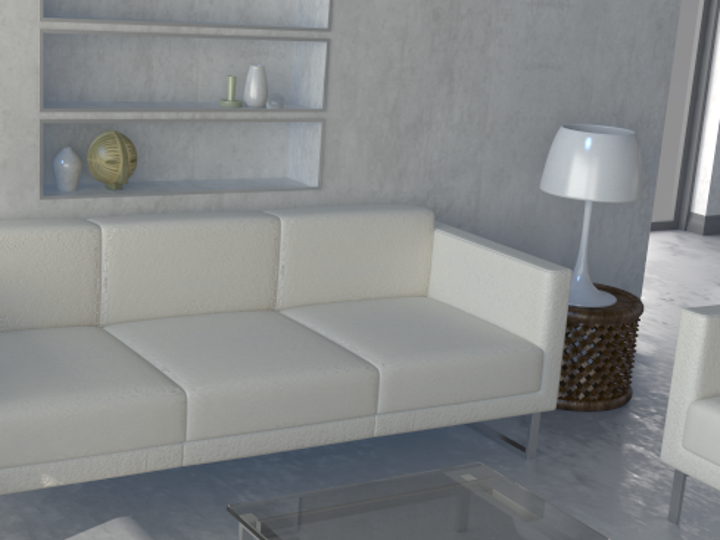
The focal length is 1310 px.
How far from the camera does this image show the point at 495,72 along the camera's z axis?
4539 millimetres

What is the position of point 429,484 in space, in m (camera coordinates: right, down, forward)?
(0.17, 0.53, 3.20)

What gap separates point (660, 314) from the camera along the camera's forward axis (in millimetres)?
5760

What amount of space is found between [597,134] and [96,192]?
1.61 meters

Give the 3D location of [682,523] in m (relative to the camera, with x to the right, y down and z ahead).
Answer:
(0.89, 0.70, 3.55)

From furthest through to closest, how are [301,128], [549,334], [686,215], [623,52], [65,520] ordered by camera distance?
1. [686,215]
2. [623,52]
3. [301,128]
4. [549,334]
5. [65,520]

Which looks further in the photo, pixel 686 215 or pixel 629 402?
pixel 686 215

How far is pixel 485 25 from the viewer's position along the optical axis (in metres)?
4.47

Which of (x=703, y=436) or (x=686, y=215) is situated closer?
(x=703, y=436)

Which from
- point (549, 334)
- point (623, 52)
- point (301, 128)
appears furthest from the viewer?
point (623, 52)

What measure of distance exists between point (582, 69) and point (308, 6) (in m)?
1.09

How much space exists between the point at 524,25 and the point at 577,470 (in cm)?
160

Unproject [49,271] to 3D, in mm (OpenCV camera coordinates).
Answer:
(-856, 5, 3613)

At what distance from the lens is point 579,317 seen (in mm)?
4315

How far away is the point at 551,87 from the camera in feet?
15.4

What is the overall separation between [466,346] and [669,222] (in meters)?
4.27

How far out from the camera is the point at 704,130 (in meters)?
7.57

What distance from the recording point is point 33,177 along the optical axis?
12.4ft

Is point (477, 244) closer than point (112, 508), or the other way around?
point (112, 508)

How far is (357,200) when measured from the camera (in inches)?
172

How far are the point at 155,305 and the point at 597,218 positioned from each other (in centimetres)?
190

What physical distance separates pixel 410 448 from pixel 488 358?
1.42 feet

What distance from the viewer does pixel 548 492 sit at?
369 centimetres
